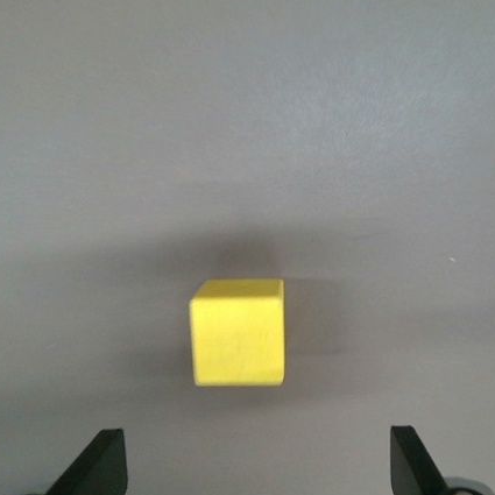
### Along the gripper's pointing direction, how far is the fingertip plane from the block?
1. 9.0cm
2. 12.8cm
1

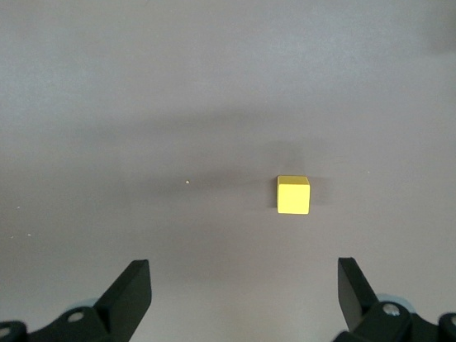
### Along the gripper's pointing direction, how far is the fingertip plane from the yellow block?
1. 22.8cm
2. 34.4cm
2

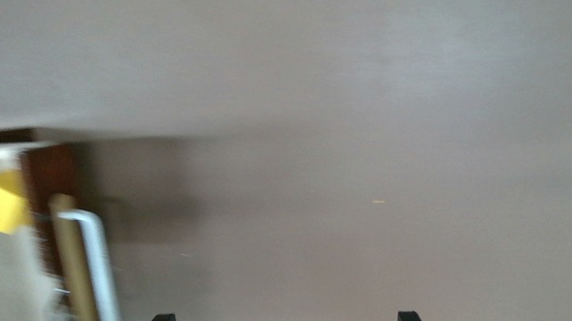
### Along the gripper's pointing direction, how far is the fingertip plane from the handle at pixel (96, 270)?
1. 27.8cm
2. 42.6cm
1

